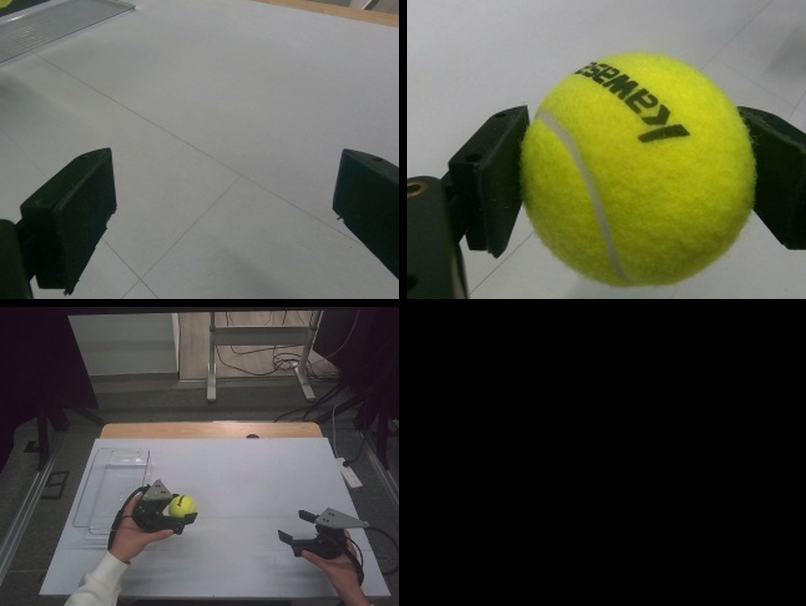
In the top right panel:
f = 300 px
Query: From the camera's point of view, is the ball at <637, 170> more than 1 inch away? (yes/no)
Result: Yes.
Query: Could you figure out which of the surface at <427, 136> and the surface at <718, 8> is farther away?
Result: The surface at <718, 8>.
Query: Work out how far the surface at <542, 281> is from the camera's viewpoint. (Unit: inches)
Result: 7.2 inches.
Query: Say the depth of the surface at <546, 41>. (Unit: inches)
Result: 11.7 inches.
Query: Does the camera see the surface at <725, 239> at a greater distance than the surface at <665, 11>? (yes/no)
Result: No.
